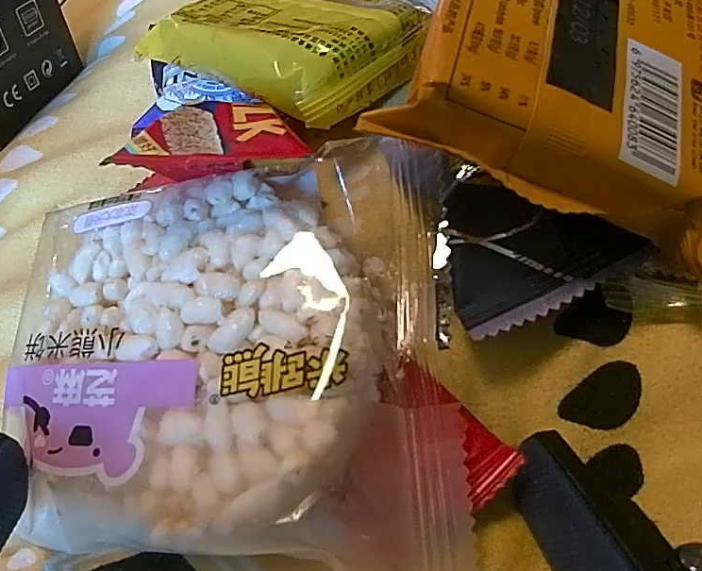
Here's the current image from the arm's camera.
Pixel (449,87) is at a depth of 0.099 m.
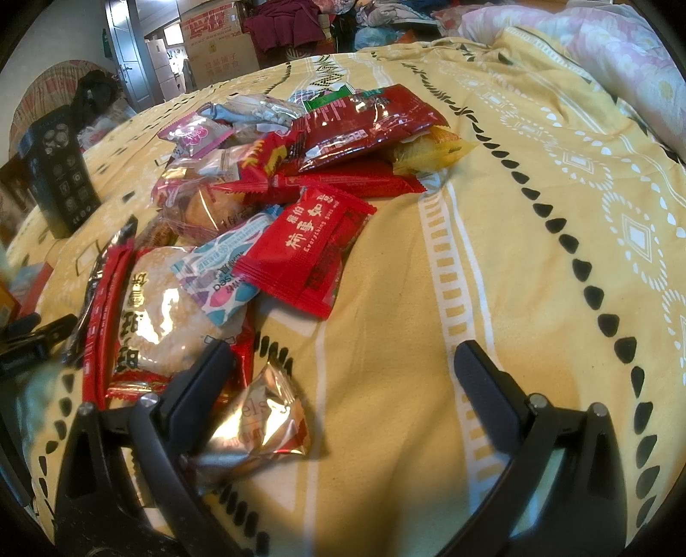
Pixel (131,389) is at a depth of 0.084 m.
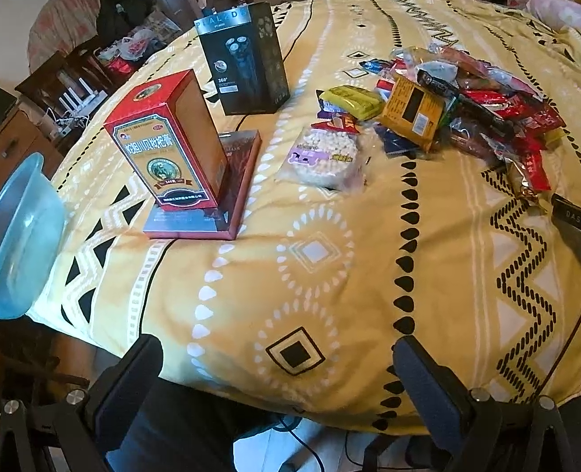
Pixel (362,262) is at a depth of 0.238 m.
